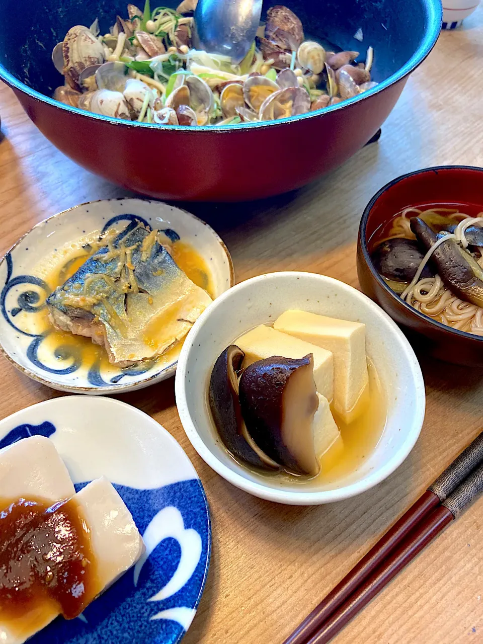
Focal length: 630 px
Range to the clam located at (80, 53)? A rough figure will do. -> Its depth is about 42 centimeters.
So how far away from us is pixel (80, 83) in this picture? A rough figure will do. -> It's roughly 42 centimeters from the lens.
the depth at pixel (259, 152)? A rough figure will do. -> Depth: 33 centimeters.
